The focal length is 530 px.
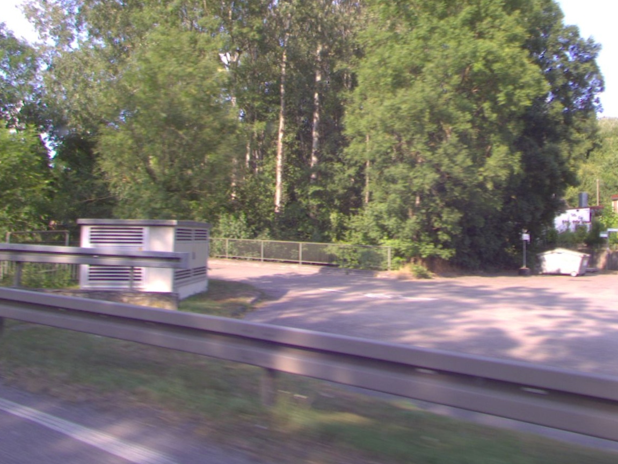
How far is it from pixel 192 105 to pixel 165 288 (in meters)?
5.17

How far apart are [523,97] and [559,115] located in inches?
227

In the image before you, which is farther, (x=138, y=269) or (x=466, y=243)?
(x=466, y=243)

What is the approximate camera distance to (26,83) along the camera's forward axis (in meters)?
36.6

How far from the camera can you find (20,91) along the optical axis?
34041mm

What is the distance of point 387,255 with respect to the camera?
22.1 meters

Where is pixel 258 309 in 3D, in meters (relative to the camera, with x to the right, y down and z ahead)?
(-1.13, 1.74, 12.71)

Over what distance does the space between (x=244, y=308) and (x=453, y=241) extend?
13320mm

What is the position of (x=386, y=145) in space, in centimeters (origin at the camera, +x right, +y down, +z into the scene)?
(304, -323, 2016)

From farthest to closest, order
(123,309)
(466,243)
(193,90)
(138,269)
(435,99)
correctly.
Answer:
(466,243) → (435,99) → (193,90) → (138,269) → (123,309)

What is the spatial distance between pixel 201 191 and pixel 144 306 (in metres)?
6.24

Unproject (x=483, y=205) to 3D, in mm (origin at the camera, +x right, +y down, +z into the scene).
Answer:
(7685, -1128, 22418)

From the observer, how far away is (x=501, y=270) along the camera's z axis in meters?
29.6

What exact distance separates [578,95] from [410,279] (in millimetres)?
15010

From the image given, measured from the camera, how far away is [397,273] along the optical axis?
21.4m

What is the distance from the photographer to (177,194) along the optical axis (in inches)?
591

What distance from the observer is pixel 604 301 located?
48.5 ft

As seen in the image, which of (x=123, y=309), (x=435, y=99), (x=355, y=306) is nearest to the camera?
(x=123, y=309)

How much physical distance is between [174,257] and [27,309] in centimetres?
513

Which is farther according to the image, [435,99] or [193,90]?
[435,99]

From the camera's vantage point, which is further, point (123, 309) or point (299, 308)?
point (299, 308)

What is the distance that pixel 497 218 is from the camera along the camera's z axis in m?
27.3

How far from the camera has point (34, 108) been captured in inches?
1333
